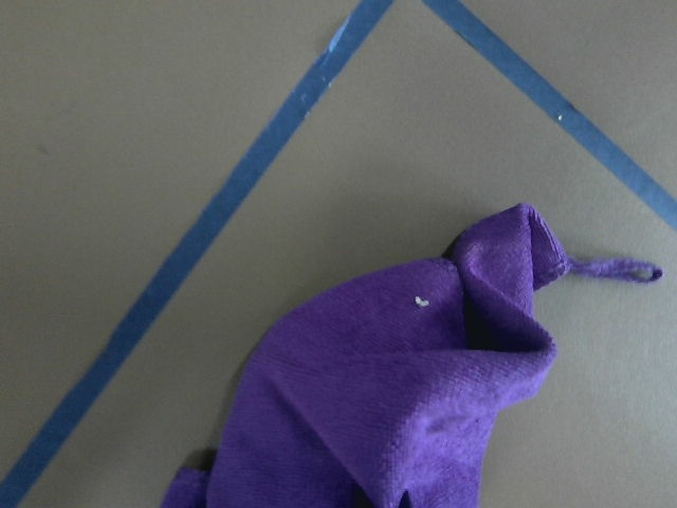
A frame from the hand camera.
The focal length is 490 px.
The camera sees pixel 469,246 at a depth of 19.6 centimetres.
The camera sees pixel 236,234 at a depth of 19.1 centimetres.
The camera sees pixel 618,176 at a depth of 21.3 centimetres.
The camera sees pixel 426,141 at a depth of 19.9 centimetres.
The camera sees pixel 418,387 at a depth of 15.5 centimetres.
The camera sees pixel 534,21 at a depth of 20.2 centimetres.
